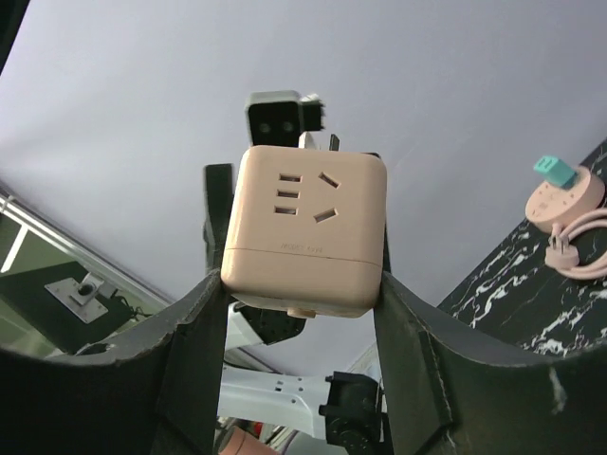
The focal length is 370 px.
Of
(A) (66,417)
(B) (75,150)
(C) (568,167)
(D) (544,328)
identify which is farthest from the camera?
(B) (75,150)

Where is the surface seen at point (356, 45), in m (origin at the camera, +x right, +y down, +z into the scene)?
(0.081, -0.309, 0.615)

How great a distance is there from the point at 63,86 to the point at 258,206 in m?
0.748

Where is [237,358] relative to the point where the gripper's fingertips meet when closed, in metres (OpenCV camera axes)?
(-0.155, 0.266, 0.682)

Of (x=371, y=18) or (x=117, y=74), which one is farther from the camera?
(x=117, y=74)

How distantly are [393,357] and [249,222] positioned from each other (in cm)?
6.3

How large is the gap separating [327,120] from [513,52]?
1.048 ft

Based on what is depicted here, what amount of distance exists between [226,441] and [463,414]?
2.944 ft

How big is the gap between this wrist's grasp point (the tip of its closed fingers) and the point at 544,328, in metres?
0.428

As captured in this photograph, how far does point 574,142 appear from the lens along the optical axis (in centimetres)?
63.1

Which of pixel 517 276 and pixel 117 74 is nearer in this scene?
pixel 517 276

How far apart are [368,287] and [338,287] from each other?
0.033 ft

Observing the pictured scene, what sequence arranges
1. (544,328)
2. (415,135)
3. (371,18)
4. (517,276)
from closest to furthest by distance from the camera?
(544,328), (517,276), (371,18), (415,135)

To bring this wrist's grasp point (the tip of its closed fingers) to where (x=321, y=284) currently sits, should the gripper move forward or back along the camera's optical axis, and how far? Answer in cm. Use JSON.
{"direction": "back", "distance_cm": 2.8}

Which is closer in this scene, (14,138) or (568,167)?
(568,167)

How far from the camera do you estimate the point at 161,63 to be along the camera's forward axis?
2.134 feet

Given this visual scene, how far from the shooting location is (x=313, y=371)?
2.789 feet

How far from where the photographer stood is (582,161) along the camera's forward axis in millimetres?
579

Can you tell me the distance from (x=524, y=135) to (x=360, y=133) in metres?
0.281

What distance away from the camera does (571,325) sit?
41.8 cm

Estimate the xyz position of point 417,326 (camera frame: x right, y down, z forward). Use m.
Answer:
(0.026, 0.023, 0.089)

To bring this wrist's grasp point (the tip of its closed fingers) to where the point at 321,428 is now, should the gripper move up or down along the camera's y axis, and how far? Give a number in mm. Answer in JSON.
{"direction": "down", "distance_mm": 225}

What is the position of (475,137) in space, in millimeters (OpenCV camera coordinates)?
(295, -164, 647)

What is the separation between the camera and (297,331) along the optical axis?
0.381m

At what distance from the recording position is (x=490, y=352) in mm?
68

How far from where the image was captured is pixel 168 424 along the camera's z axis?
75mm

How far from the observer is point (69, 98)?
0.687 m
